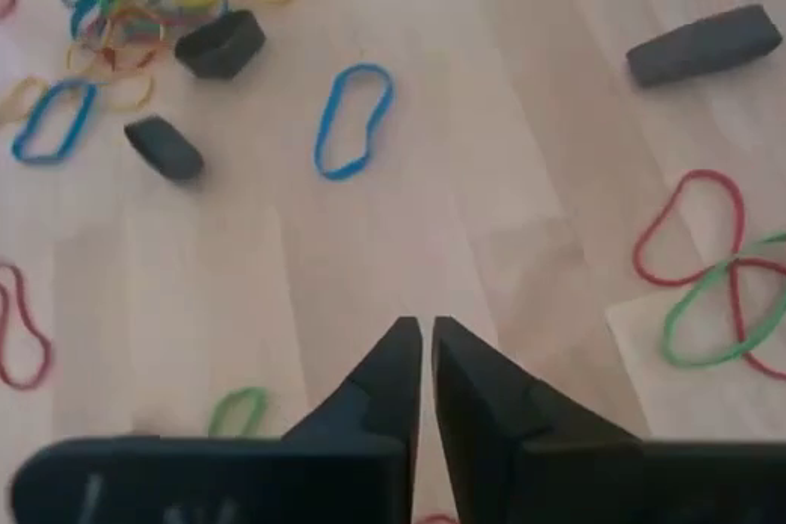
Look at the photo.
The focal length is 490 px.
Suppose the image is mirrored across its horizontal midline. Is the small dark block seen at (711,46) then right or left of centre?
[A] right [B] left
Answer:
A
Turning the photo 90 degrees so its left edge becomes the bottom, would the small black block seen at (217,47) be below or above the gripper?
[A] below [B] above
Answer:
A
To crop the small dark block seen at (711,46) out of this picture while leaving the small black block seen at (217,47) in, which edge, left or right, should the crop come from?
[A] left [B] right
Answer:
B
